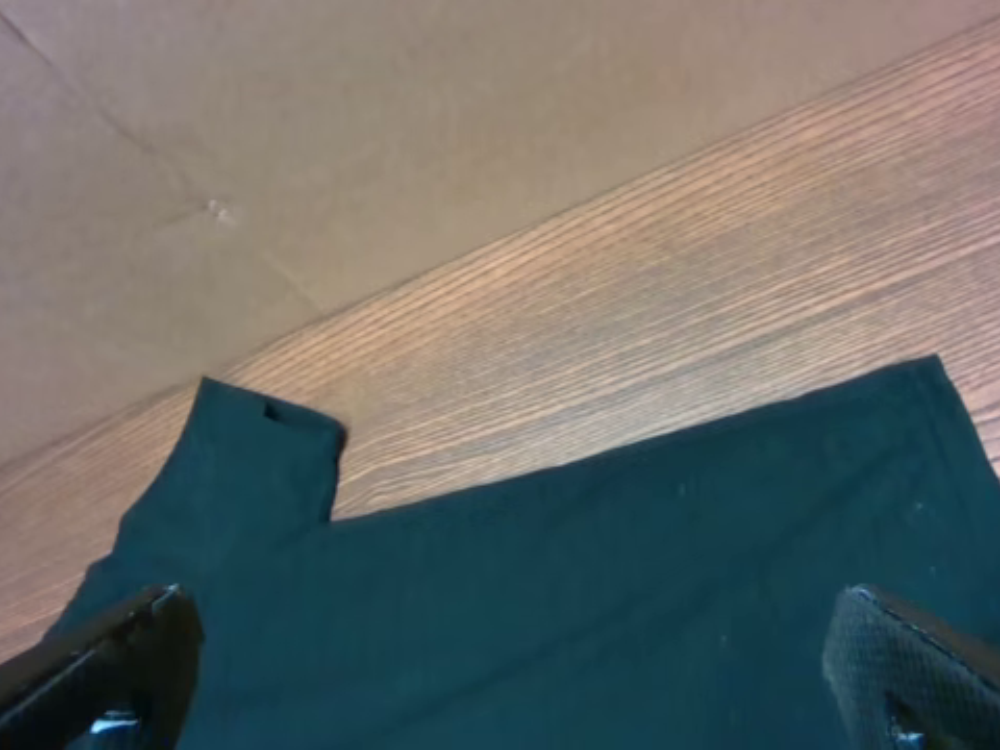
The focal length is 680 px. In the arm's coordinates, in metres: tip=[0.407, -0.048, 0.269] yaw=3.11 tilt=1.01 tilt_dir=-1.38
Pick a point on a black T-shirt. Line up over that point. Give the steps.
Black T-shirt: pixel (582, 605)
Going straight down, the gripper lands at: (700, 732)
Gap right in the image ≈ -0.055 m
Gap up in the image ≈ 0.061 m
Image right, in the arm's axes = (cos(yaw), sin(yaw)) = (cos(3.11), sin(3.11)) = (-1.000, 0.032)
Image up, in the arm's axes = (-sin(yaw), cos(yaw)) = (-0.032, -1.000)
Move = gap right * image right + gap up * image up = -0.055 * (-1.000, 0.032) + 0.061 * (-0.032, -1.000) = (0.053, -0.063) m
New position = tip + move = (0.407, -0.048) + (0.053, -0.063) = (0.460, -0.111) m
Distance to move = sqrt(0.053^2 + (-0.063)^2) = 0.082 m
Lined up before the move (within 0.02 m)? 0.082 >= 0.02, so no
